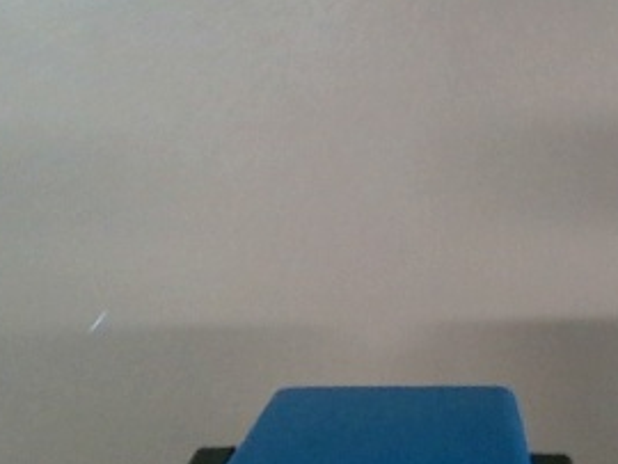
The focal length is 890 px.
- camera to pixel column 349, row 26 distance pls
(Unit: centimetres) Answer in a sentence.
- The range from the camera to pixel column 349, row 26 is 26.6 centimetres.
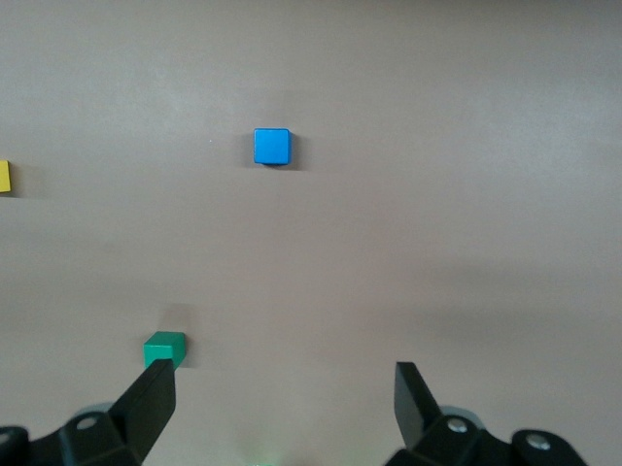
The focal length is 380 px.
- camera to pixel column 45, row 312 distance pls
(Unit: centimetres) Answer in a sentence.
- The range from the camera to pixel column 45, row 312 is 65.5 centimetres.
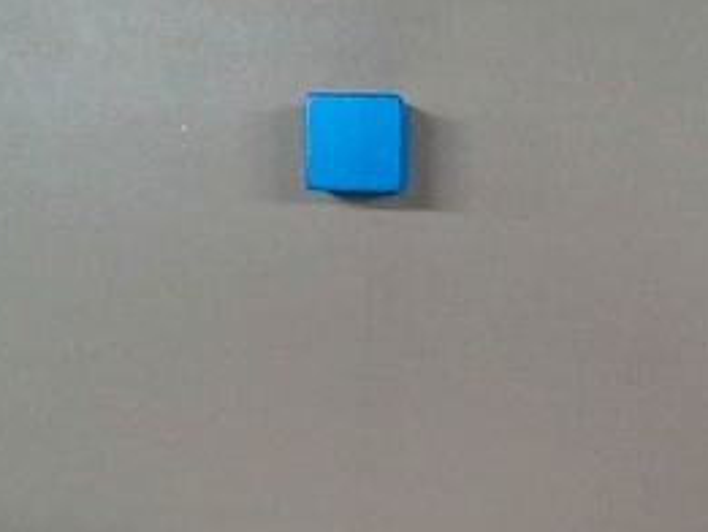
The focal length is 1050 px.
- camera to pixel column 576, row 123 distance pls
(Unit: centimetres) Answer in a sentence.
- The range from the camera to pixel column 576, row 123 is 58.3 centimetres.
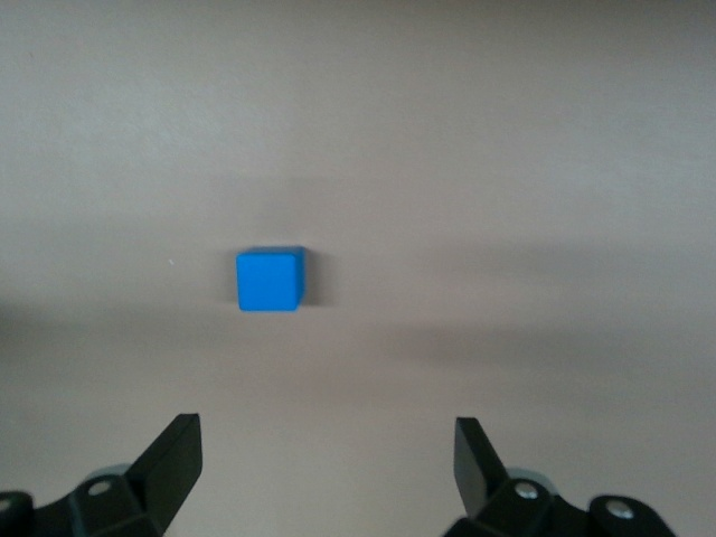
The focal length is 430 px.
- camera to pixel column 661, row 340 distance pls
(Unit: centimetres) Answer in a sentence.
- The range from the camera to pixel column 661, row 340 is 41.4 centimetres.
